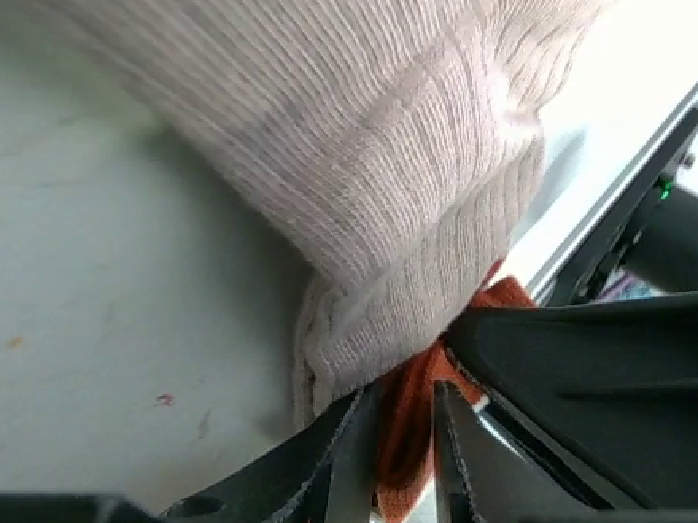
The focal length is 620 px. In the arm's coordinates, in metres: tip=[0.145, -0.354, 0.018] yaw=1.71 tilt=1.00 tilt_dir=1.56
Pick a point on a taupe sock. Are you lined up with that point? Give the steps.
Taupe sock: pixel (360, 73)
Going straight down, the gripper lands at: (402, 389)
Error right in the picture ≈ 0.002 m
Error up in the picture ≈ 0.085 m
Picture right, in the arm's axes = (cos(yaw), sin(yaw)) = (cos(1.71), sin(1.71)) = (-0.139, 0.990)
Picture up, in the arm's axes = (-sin(yaw), cos(yaw)) = (-0.990, -0.139)
Move = error right · picture right + error up · picture up = 0.002 · (-0.139, 0.990) + 0.085 · (-0.990, -0.139) = (-0.084, -0.010) m
Target = tip + move = (0.145, -0.354) + (-0.084, -0.010) = (0.061, -0.364) m
Length of the move = √((-0.084)² + (-0.010)²) = 0.085 m
Lined up (within 0.02 m)? 0.085 ≥ 0.02, so no
